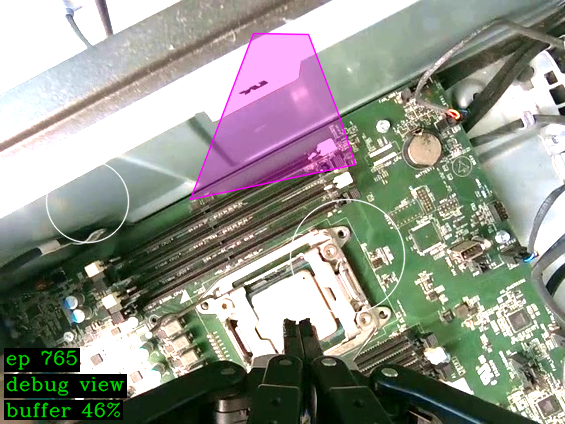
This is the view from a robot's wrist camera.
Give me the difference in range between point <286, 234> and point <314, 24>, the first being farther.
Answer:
~15 cm.
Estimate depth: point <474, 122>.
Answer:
~23 cm.
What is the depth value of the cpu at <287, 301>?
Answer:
~21 cm.
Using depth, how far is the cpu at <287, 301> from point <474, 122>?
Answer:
~17 cm.
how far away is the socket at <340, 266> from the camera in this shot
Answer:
~21 cm.
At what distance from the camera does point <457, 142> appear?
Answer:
~22 cm.
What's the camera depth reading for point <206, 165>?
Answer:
~16 cm.
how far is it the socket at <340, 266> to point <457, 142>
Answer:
~11 cm.
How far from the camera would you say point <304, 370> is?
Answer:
~11 cm.
